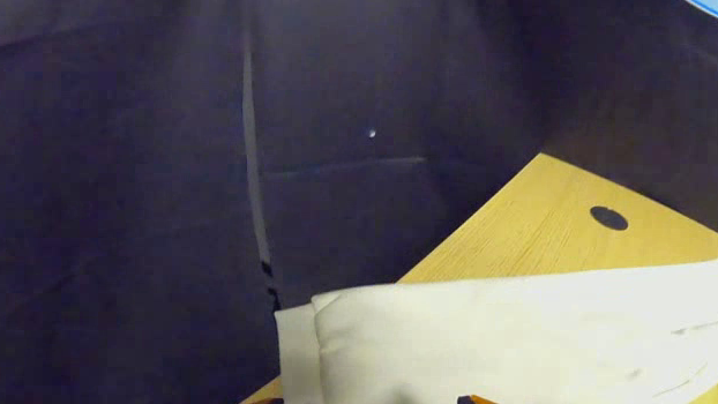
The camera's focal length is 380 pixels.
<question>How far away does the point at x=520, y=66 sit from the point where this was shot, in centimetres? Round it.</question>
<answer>46 cm</answer>
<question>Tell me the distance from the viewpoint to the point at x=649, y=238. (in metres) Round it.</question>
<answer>0.34 m</answer>
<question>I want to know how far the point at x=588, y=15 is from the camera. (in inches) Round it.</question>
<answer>14 in</answer>
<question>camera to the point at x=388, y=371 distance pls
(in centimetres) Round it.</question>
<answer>22 cm</answer>
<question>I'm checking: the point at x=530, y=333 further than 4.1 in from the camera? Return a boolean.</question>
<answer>true</answer>
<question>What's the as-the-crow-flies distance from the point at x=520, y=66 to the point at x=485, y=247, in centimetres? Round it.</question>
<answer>32 cm</answer>
